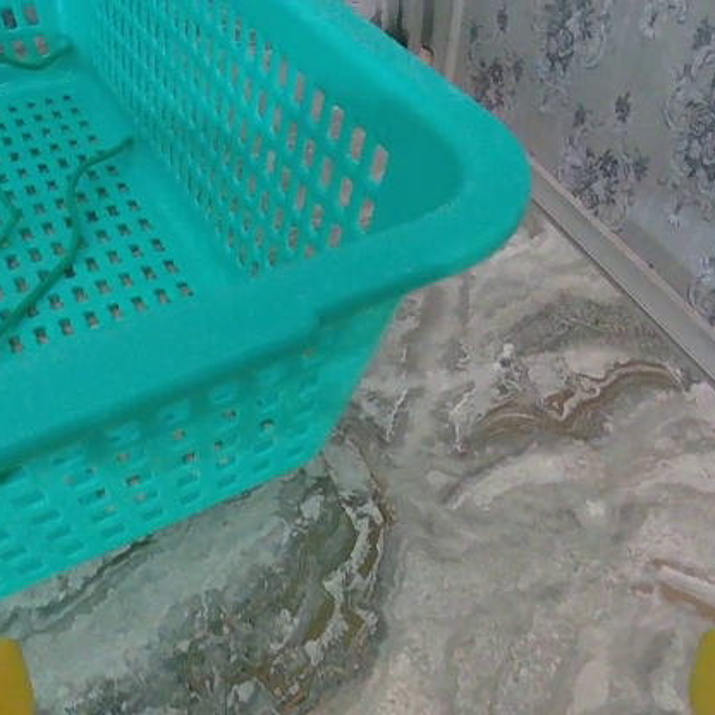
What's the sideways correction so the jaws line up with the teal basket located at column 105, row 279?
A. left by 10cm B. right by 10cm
A

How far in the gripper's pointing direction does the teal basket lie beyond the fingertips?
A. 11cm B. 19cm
B

